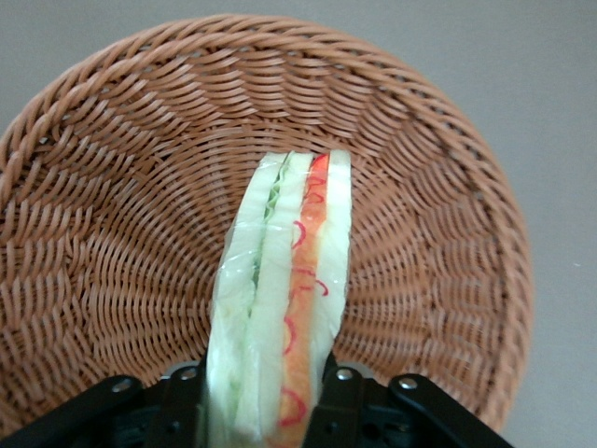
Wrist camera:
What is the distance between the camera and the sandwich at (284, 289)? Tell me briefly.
Roughly 13.2 centimeters from the viewpoint.
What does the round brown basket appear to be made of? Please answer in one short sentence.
The basket appears to be made of woven wicker or a similar rattan-like material.
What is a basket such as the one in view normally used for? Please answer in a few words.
Holding or carrying items
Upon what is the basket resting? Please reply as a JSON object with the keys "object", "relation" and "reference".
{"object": "basket", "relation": "on", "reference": "grey surface"}
